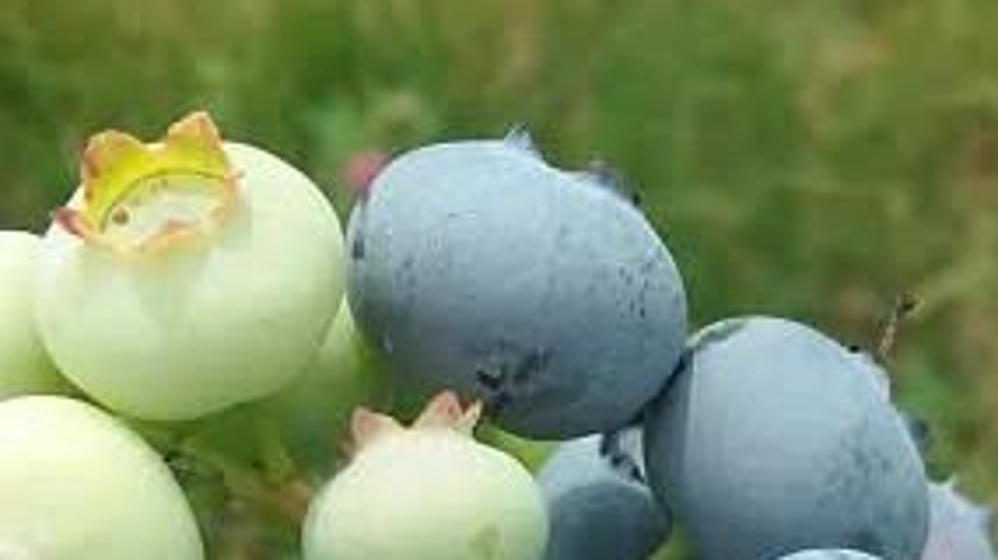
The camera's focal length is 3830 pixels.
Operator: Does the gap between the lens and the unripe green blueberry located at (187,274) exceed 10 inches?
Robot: Nope.
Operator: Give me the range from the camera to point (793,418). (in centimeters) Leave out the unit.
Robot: 17.0
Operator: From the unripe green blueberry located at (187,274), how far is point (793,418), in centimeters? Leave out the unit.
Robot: 2.7
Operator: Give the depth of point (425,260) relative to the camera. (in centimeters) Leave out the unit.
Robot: 16.7
